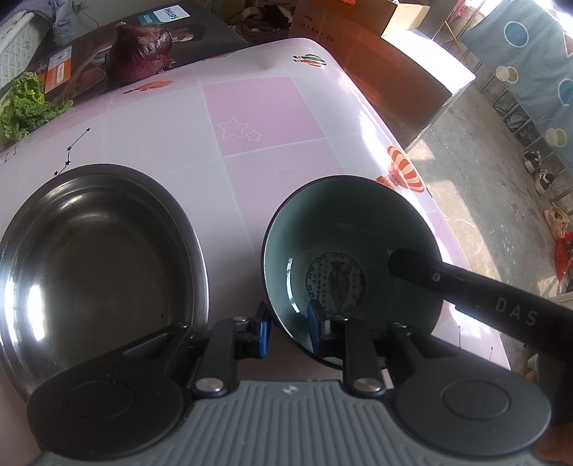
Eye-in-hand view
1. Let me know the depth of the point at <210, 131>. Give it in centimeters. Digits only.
21.8
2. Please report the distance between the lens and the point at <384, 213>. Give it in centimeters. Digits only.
17.3
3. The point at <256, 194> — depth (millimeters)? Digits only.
206
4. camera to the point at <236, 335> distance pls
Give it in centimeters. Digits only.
9.1
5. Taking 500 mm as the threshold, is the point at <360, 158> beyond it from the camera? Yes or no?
no
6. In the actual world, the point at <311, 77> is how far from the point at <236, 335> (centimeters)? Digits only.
29.9
